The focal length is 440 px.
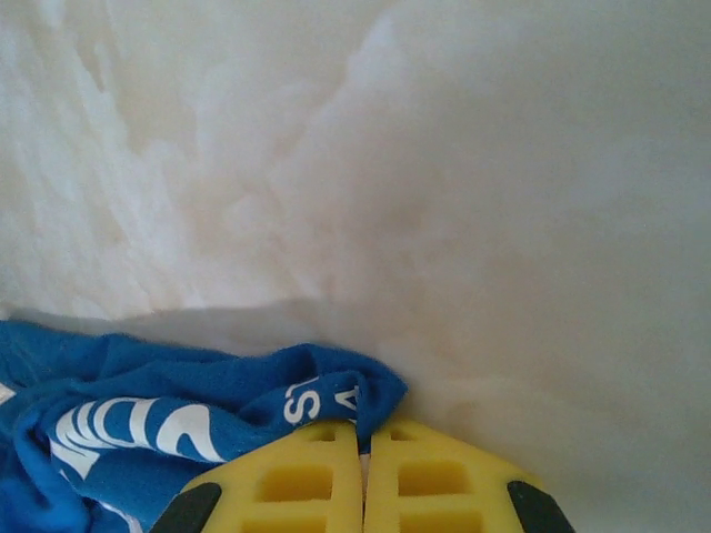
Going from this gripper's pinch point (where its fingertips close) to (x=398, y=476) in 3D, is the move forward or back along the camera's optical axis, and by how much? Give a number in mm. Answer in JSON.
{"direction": "back", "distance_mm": 25}

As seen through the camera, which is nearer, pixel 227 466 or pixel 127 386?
pixel 227 466

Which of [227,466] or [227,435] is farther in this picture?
[227,435]

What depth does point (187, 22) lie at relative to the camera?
8.6 cm

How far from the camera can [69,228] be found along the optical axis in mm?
153

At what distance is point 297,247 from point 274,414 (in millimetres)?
38

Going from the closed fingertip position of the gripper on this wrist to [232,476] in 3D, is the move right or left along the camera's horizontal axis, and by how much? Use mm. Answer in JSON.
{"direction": "left", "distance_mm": 19}

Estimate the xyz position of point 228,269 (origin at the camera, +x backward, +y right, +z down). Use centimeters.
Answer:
(-10.6, -3.1, 0.0)

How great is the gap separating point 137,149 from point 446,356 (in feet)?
0.302

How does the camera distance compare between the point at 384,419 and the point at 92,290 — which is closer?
the point at 384,419

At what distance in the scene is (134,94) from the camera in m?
0.104

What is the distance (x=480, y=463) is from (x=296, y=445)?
3.1 cm

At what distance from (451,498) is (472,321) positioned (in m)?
0.027

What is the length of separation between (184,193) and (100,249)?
0.192 ft

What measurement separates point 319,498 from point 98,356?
4.99 inches

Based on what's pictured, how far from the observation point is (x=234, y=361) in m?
0.111

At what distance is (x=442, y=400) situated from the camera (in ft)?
0.267

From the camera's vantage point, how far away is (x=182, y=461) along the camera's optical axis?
0.121m

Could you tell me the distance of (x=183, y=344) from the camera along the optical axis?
0.437 ft

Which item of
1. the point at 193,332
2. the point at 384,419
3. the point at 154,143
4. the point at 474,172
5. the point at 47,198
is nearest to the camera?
the point at 474,172

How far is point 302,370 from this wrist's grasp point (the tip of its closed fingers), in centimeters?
1.9

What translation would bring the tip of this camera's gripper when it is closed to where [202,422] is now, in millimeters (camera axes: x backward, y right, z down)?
(-11, -37, 1)

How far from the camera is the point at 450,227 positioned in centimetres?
6.8

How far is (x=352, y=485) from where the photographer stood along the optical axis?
2.51 inches

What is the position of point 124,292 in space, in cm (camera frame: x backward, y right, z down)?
(-14.5, -7.7, 0.7)

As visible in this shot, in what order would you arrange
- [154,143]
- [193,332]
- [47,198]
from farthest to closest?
1. [47,198]
2. [193,332]
3. [154,143]

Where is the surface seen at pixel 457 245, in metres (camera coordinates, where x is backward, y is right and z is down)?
(-0.069, 0.016, -0.004)
